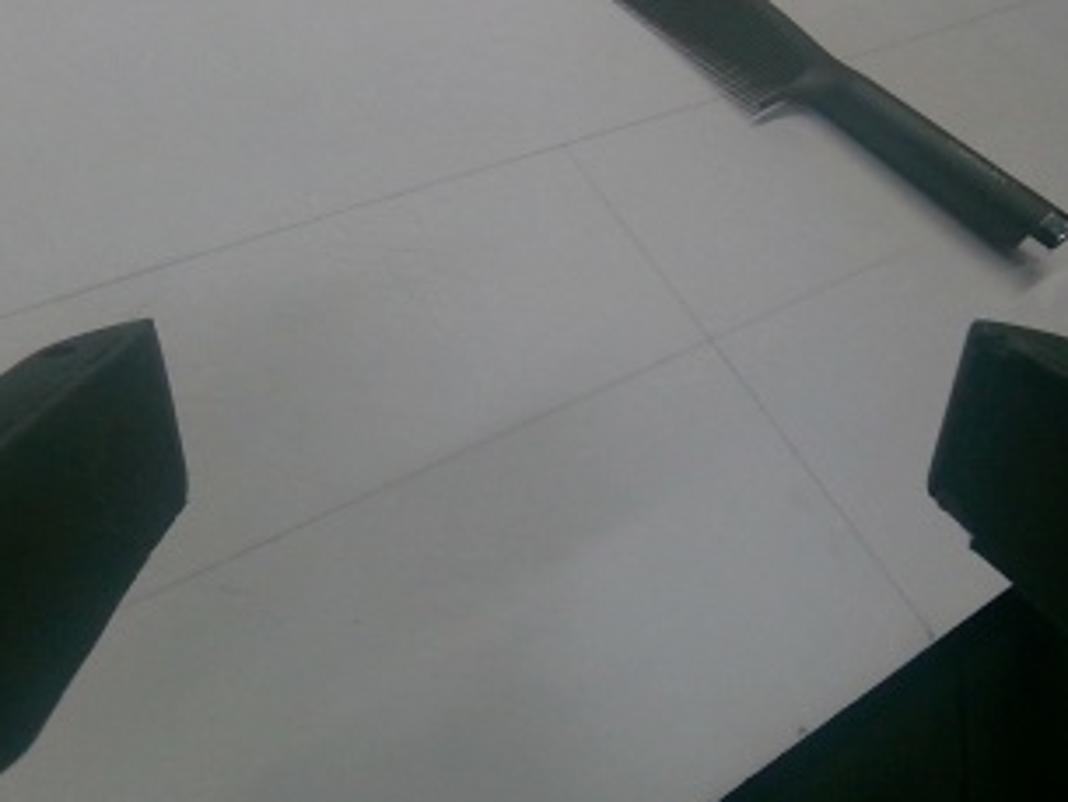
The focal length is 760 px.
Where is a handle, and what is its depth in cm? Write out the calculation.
Position in the image: (985, 197)
Edges: (805, 76), (1054, 246)
Size in pixels = √((1054 − 805)² + (246 − 76)²) = 301 px
Physical size ≈ 11.2 cm
Distance from the camera = focal length × physical size / size in pixels = 760 × 11.2 / 301 = 28.3 cm
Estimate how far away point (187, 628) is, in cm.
18.1
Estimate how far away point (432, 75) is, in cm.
28.4
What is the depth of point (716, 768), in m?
0.185
